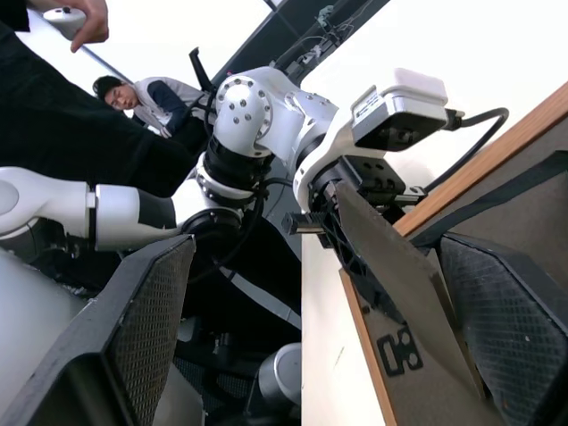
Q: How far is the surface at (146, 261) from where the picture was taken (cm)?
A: Somewhere near 7.6 cm.
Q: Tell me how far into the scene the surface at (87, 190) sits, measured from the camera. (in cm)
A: Close to 31.9 cm.
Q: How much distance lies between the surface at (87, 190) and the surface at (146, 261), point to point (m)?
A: Approximately 0.288 m.
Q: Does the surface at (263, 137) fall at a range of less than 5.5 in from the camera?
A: No
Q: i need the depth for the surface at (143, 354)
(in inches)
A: Maybe 2.6 in.
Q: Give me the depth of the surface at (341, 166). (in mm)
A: About 232 mm from the camera.
